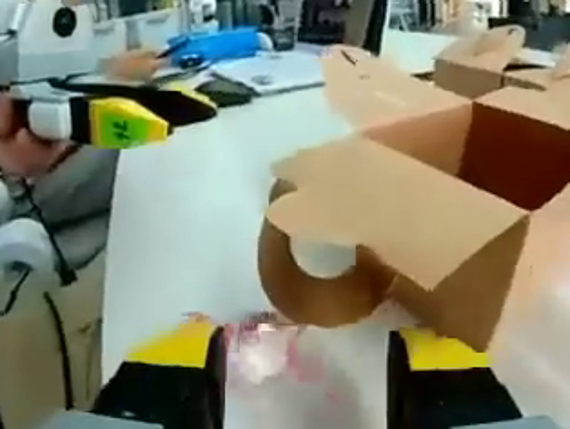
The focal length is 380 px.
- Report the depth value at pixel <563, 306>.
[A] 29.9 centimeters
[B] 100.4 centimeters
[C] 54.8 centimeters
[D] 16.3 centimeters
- [D]
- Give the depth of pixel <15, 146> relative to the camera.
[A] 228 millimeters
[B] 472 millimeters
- [A]
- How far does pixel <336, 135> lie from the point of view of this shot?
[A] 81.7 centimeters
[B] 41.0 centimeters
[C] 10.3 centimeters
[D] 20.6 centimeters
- [B]
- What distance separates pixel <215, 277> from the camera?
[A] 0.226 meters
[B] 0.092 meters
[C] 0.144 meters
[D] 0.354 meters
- [A]
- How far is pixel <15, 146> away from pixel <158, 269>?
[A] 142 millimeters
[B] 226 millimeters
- [A]
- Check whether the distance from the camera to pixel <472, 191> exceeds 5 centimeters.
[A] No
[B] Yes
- [B]
